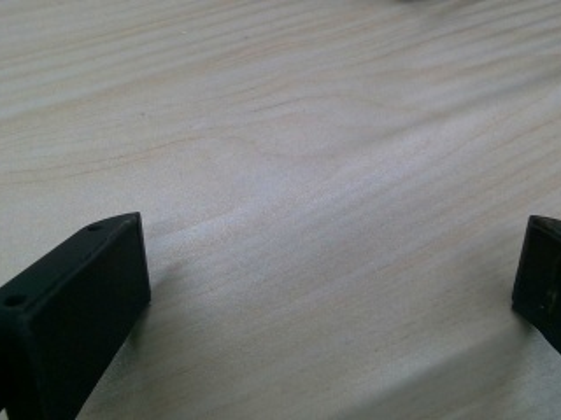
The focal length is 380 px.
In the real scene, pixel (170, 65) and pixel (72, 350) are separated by 11 cm, point to point.
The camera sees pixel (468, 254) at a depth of 10 cm.
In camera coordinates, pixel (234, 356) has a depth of 9 cm.
